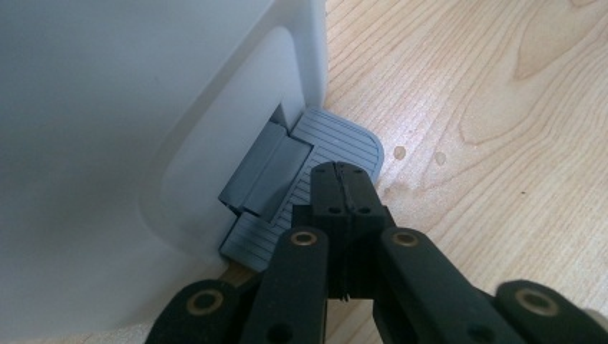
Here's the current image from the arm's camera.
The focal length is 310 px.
(1) From the camera's point of view, which is nearer: the spot at pixel (544, 149) or the spot at pixel (278, 204)?
Solution: The spot at pixel (278, 204).
(2) Find the grey ribbed pedal. Give the pixel, then the depth in meters.
Solution: (337, 146), 0.121 metres
(3) I need to know which of the spot at pixel (552, 69) and the spot at pixel (211, 159) is farther from the camera.
Solution: The spot at pixel (552, 69).
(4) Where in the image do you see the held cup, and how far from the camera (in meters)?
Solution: Not visible.
